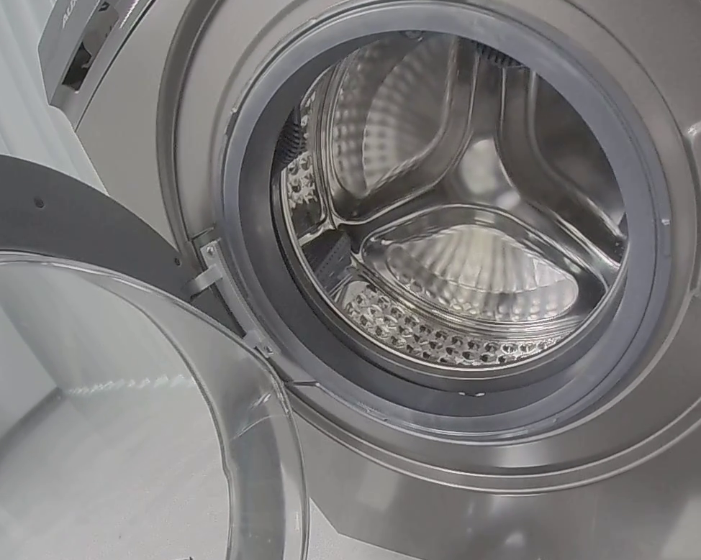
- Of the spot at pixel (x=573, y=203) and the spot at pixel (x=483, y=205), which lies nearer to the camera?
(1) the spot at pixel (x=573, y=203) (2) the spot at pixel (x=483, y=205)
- (1) the spot at pixel (x=573, y=203)
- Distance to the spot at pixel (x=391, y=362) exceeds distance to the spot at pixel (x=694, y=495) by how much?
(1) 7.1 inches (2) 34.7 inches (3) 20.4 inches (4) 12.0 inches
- (1) 7.1 inches
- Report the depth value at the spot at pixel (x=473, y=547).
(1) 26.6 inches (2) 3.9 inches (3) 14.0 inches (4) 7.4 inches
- (3) 14.0 inches
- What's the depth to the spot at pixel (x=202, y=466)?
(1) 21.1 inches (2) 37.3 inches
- (2) 37.3 inches
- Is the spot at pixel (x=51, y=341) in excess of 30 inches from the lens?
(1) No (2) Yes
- (2) Yes
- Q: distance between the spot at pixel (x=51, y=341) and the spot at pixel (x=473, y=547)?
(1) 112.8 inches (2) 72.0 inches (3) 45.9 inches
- (1) 112.8 inches
